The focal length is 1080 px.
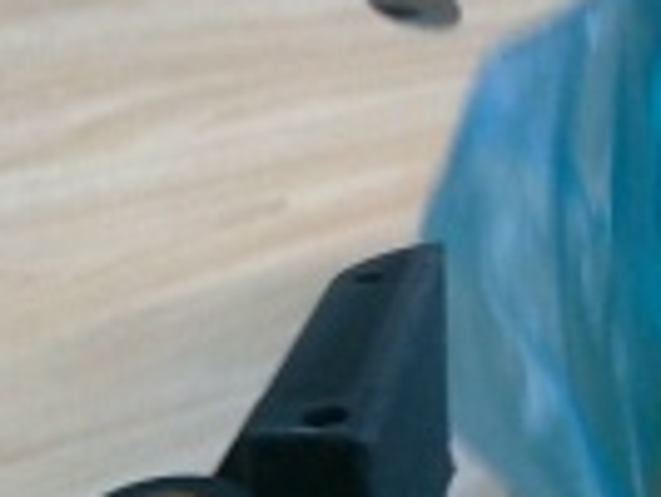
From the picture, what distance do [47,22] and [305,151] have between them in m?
0.114

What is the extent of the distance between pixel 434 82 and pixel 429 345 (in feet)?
1.318

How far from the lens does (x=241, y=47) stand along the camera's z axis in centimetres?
47.8

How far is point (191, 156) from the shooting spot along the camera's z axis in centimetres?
41.8

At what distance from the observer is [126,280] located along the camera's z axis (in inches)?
14.43

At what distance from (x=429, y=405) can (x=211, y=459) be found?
23.4 centimetres

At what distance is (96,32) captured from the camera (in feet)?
1.517

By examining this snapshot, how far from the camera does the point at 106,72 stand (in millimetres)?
444

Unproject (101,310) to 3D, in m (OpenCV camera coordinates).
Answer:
(-0.068, 0.020, 0.356)

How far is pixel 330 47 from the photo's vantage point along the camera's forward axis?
0.490m

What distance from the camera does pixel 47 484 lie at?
0.308 metres

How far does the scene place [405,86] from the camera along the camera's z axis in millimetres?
482

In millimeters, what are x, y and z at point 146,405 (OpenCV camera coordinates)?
(-52, 46, 332)

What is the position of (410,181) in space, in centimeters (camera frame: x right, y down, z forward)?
(3.3, -2.6, 43.3)

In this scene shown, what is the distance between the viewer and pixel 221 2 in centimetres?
49.7
